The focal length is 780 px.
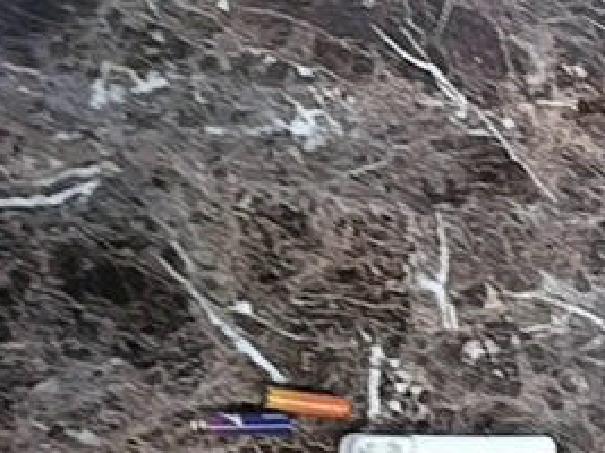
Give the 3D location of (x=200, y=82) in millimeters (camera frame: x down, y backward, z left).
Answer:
(-76, -405, 54)

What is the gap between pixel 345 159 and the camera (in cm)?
43.6

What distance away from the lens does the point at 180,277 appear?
368 mm

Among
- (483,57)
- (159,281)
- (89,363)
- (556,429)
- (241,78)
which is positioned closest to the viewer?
(89,363)

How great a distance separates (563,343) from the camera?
0.475 m

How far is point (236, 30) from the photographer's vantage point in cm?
42.7

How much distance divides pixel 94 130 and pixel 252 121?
0.088 meters

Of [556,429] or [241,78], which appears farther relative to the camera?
[556,429]

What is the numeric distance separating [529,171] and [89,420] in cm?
32.4

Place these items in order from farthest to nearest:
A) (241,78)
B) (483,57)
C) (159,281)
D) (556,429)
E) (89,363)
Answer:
(483,57) > (556,429) > (241,78) > (159,281) > (89,363)

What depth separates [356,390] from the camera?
15.58 inches

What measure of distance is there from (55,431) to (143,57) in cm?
19.5

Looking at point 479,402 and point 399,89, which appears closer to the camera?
point 479,402

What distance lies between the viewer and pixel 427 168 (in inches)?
18.25

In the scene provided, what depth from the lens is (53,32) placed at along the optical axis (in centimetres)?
37.2

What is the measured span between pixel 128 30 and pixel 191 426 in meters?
0.205

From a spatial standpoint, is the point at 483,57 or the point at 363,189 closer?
the point at 363,189

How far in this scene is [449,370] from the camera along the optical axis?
1.403ft

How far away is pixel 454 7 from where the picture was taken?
20.57 inches

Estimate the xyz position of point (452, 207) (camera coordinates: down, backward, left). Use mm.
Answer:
(-10, -463, -90)

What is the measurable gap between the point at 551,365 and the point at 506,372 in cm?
4.0

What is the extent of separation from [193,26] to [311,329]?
0.175 m

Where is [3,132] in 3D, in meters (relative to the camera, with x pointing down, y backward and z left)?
(-0.043, -0.345, 0.140)
